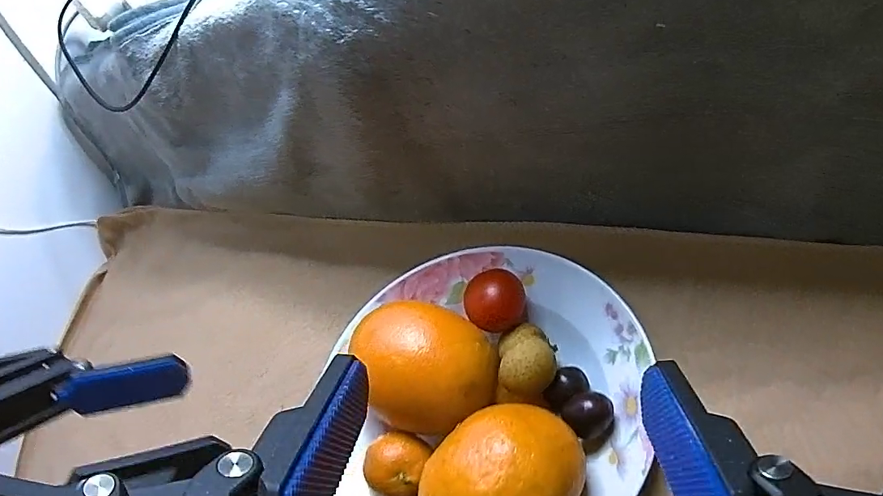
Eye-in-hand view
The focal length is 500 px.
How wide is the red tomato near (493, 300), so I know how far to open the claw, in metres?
Approximately 0.032 metres.

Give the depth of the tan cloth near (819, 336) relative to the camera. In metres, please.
Looks like 0.214 metres.

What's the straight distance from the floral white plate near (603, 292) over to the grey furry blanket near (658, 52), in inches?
Roughly 4.7 inches.

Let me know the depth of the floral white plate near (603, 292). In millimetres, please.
Roughly 241 millimetres.

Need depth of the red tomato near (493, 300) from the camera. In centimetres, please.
Maybe 24.4 centimetres.

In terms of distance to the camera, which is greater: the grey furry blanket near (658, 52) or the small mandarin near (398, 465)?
It would be the small mandarin.

